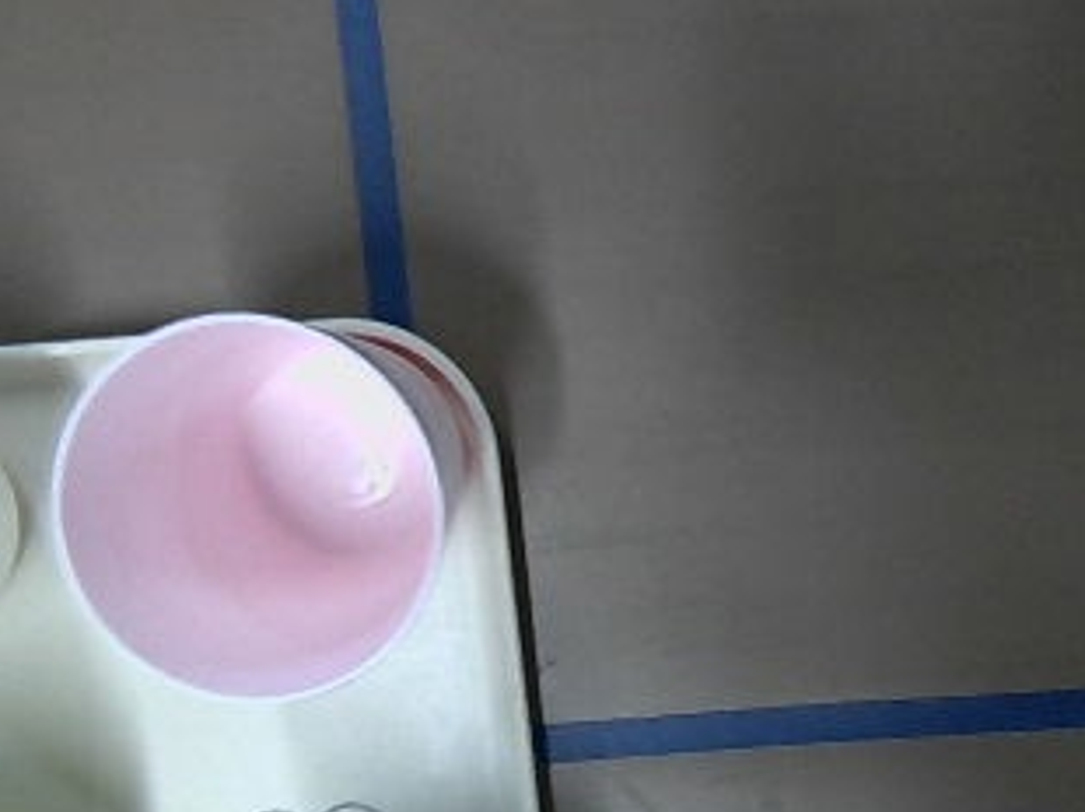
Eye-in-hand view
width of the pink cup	8.1 centimetres
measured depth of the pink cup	38.0 centimetres
